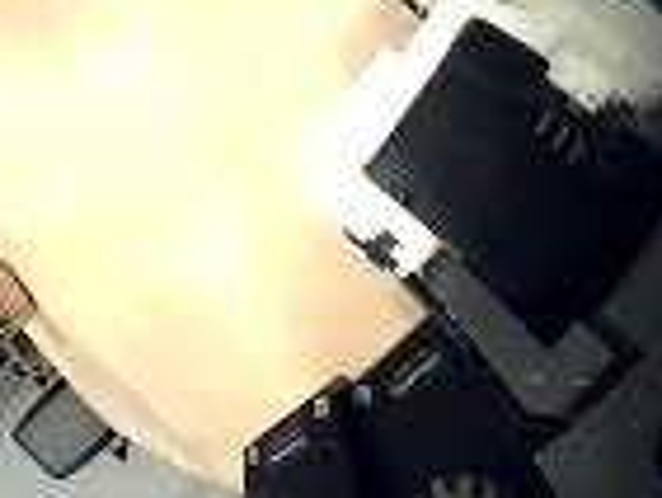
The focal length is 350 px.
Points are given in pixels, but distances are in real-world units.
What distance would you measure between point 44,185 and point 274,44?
0.186 meters

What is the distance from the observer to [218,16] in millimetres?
81

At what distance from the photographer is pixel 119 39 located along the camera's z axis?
3.67 inches

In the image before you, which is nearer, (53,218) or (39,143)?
(39,143)

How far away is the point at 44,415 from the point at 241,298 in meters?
2.164

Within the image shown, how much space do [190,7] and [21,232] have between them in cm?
29.0

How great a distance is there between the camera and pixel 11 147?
162mm

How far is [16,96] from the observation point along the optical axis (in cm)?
13.0

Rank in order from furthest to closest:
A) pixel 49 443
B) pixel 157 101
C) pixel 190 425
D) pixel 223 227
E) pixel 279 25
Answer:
1. pixel 49 443
2. pixel 190 425
3. pixel 223 227
4. pixel 157 101
5. pixel 279 25

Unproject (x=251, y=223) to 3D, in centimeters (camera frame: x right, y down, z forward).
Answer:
(-2.8, -0.9, 12.6)

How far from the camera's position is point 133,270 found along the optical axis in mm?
182

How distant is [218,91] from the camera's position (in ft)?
0.319

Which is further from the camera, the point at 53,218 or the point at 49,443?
the point at 49,443

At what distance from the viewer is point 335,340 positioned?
5.89 inches

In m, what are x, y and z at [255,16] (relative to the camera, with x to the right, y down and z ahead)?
(-0.017, -0.061, 0.080)

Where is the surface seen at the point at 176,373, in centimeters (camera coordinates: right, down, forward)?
(-11.1, 9.9, 24.8)

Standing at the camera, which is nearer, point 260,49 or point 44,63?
point 260,49

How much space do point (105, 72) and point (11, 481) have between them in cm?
261.1

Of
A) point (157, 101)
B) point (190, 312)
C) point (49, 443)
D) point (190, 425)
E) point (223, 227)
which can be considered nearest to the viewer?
point (157, 101)

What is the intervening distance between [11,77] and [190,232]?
0.136m

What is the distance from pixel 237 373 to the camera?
0.668ft

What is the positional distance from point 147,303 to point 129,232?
0.190 feet

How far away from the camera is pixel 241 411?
0.238 meters
